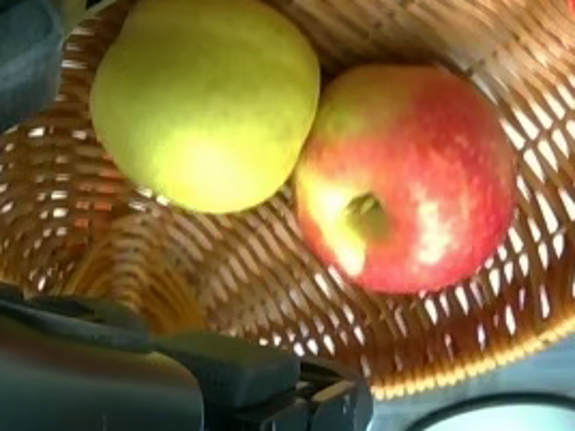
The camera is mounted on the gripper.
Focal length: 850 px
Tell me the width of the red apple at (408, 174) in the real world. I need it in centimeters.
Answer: About 5.9 centimeters across.
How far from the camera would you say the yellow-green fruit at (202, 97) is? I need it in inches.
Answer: The yellow-green fruit at (202, 97) sits about 8.5 inches away.
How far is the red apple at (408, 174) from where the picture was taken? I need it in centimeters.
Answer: Looks like 21.9 centimeters.
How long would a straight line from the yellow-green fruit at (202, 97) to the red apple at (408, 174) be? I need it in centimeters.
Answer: That's roughly 5.7 centimeters.
